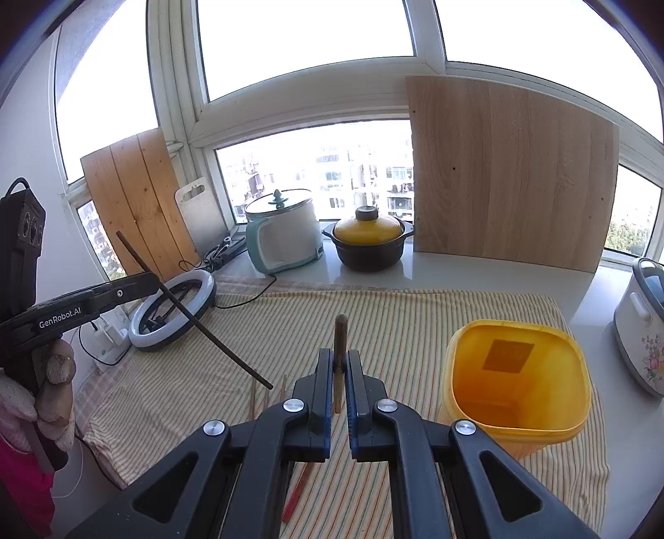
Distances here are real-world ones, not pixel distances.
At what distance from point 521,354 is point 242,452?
0.268m

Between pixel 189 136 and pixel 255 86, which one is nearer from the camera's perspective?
pixel 255 86

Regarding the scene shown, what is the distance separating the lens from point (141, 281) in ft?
0.523

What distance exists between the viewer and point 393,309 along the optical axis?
437mm

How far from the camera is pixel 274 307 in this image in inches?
19.23

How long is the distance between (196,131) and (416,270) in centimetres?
73.8

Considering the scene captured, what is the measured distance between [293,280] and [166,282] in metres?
0.356

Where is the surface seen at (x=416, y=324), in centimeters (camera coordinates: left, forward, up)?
(-13.4, 40.2, -5.9)

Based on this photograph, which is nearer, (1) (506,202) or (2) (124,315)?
(1) (506,202)

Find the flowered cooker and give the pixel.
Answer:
(643, 328)

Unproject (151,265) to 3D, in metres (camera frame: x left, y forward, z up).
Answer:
(0.488, 0.555, 0.060)

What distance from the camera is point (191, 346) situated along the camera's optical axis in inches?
16.73

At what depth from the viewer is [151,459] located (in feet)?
0.790

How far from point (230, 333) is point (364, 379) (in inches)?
15.96

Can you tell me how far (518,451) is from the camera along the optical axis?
14.0cm

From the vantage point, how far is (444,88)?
354mm

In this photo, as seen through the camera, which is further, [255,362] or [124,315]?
[124,315]

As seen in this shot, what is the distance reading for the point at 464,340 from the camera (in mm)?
212
